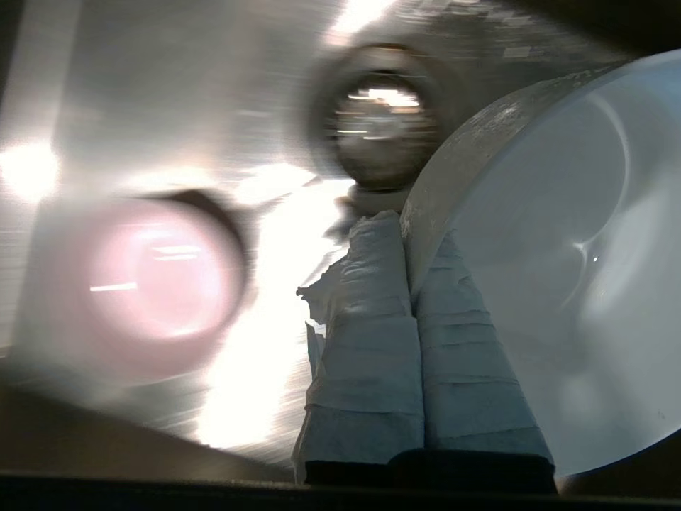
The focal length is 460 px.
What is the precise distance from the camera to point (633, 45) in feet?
1.06

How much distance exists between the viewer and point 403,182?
0.34m

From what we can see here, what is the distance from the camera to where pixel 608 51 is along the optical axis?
32.7 cm

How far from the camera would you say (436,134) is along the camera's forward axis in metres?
0.34

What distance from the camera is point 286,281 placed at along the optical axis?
35.6cm

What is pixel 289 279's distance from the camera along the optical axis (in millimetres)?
354

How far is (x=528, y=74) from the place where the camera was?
33.1 cm
